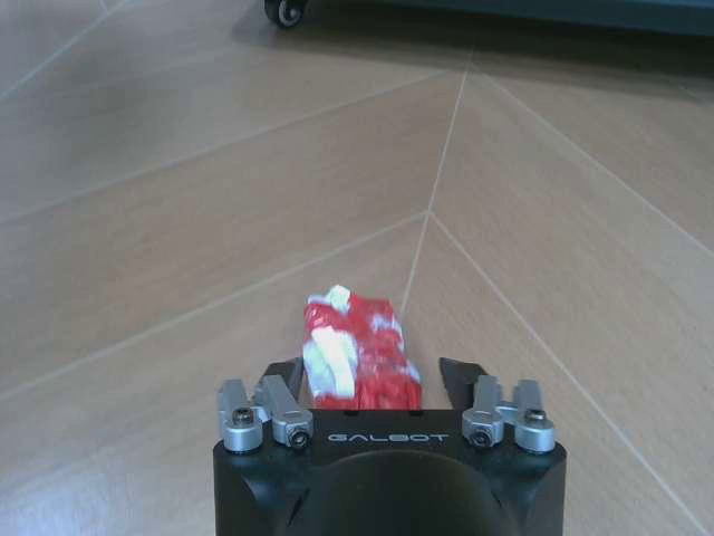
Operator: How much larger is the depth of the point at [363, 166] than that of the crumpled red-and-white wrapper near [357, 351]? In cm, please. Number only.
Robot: 11.4
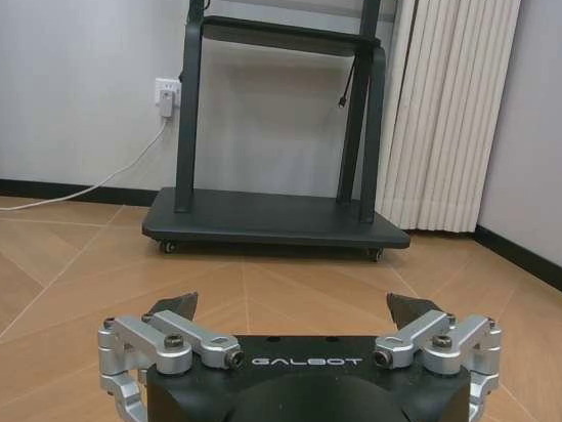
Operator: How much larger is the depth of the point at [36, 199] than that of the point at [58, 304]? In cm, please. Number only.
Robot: 60.1
